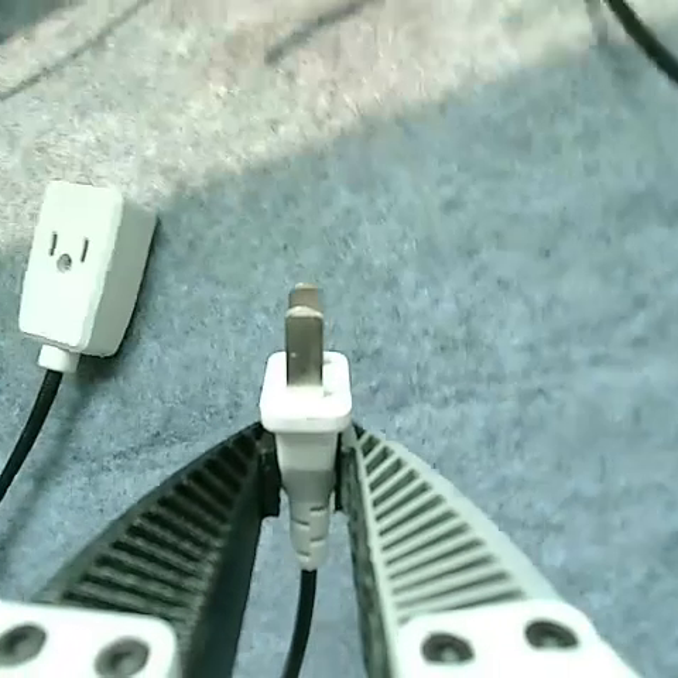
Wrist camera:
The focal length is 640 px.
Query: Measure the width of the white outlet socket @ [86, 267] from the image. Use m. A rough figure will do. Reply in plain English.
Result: The width across the white outlet socket @ [86, 267] works out to 0.03 meters.
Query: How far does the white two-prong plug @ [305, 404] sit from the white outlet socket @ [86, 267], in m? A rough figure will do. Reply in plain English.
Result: Measured in 3D, the distance from the white outlet socket @ [86, 267] to the white two-prong plug @ [305, 404] is 0.11 meters.
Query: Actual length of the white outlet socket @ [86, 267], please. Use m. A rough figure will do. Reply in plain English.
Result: Measured end to end, the white outlet socket @ [86, 267] is approximately 0.06 meters.
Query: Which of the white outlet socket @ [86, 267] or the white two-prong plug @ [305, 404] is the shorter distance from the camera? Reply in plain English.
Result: Between the white outlet socket @ [86, 267] and the white two-prong plug @ [305, 404], the one that comes first in depth is the white two-prong plug.
